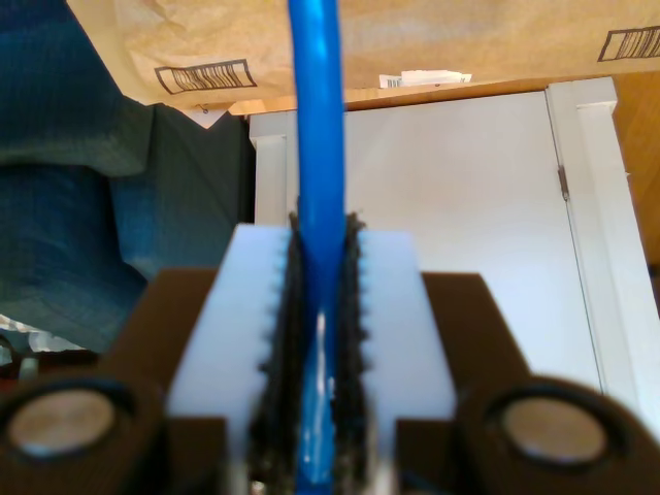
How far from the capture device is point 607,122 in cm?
199.8

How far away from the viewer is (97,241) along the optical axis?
116.5 cm

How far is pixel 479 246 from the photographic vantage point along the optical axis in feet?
6.277

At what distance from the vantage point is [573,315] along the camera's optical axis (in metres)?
1.779

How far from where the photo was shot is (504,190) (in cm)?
197.3

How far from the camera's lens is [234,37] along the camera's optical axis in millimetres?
492

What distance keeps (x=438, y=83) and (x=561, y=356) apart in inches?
54.33

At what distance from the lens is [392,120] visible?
217.6 cm

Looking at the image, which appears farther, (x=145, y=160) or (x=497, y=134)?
(x=497, y=134)

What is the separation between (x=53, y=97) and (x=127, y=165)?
6.68 inches

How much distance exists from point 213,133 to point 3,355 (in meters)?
1.371

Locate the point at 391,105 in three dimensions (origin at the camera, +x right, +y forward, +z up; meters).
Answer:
(0.188, 2.197, 0.488)

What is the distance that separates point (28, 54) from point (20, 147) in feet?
0.692

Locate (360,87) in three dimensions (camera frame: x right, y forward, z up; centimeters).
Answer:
(2.0, 55.9, 14.1)

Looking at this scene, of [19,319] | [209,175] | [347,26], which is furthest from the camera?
[209,175]

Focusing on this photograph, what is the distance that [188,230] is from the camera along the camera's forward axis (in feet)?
4.661

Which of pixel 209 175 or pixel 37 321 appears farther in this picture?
pixel 209 175
